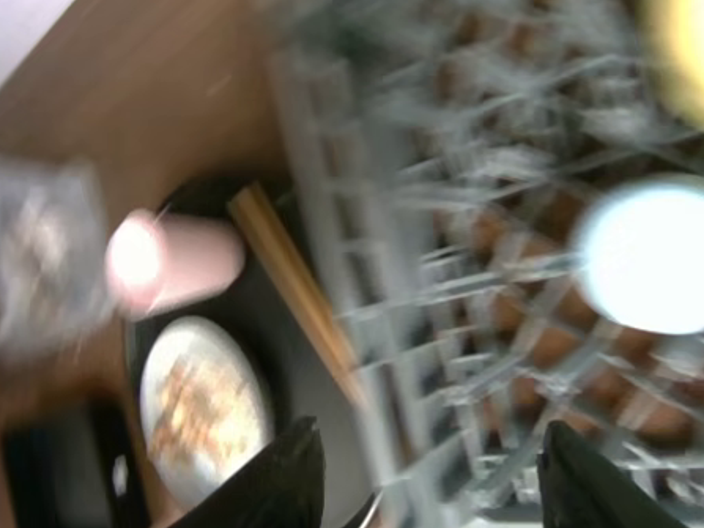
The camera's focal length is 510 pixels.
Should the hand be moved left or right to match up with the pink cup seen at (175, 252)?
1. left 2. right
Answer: 1
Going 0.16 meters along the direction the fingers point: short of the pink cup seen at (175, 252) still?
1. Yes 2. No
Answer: 1
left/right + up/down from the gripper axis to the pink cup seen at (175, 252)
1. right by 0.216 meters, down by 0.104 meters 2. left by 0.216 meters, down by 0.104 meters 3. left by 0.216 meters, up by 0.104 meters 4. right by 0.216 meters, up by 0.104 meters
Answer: 2
